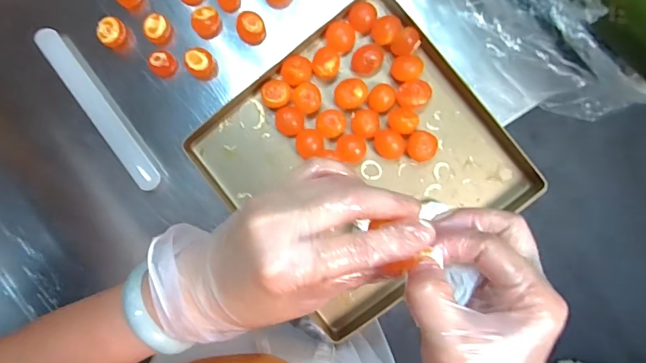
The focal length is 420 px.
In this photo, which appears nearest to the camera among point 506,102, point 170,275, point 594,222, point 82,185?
point 170,275

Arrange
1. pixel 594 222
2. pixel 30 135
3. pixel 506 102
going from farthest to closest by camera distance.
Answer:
pixel 594 222
pixel 30 135
pixel 506 102

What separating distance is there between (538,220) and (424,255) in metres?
1.608

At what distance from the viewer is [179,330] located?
0.227m

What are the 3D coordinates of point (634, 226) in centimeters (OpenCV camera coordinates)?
(95.0, 13.8, 138.6)

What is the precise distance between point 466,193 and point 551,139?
107.9 centimetres

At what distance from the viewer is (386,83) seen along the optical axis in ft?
1.523

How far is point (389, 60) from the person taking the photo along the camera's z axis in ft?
1.548

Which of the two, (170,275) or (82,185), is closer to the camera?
(170,275)

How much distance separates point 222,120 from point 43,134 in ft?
1.539

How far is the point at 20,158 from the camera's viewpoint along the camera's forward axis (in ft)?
2.253

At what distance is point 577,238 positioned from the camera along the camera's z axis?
155.5 cm

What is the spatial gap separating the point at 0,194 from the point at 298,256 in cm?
71.2

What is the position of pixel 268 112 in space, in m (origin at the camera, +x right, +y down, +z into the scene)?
(-0.065, -0.079, 0.473)

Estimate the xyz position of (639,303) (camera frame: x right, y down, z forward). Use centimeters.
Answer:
(99.5, 38.7, 142.9)

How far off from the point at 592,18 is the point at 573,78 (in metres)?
0.068

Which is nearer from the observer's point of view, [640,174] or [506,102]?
[506,102]

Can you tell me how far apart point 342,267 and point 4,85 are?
29.03 inches

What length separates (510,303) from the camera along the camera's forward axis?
0.207 m

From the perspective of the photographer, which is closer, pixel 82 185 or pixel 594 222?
pixel 82 185

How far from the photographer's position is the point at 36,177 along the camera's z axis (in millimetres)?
717

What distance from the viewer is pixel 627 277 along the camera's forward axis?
1450 mm

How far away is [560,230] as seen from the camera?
1588 mm
